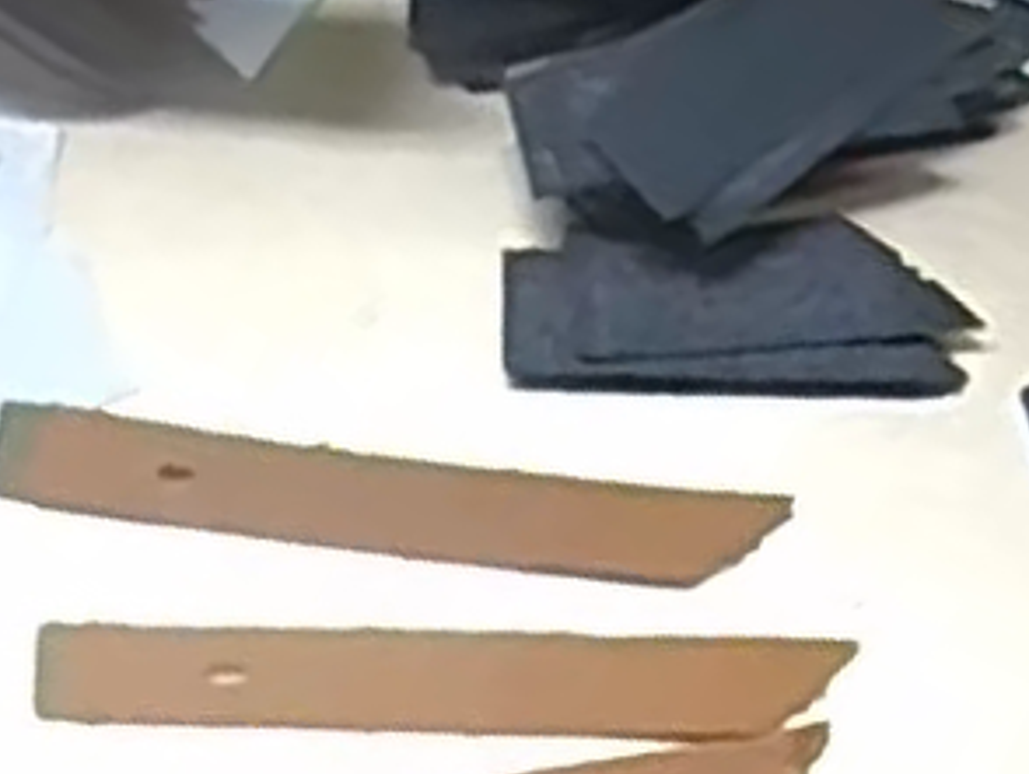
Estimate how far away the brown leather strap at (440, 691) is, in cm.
34.7
